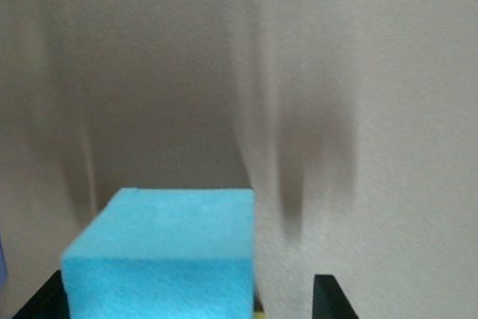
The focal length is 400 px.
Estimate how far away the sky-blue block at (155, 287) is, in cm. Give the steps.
True size ≈ 5.5 cm
Edge pixels: (64, 287), (252, 287)
Apparent size = 252 - 64 = 188 px
Depth = focal length × true size / apparent size = 400 × 5.5 / 188 = 11.7 cm
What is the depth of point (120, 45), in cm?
16.4
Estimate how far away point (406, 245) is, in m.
0.177
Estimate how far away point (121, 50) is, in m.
0.165
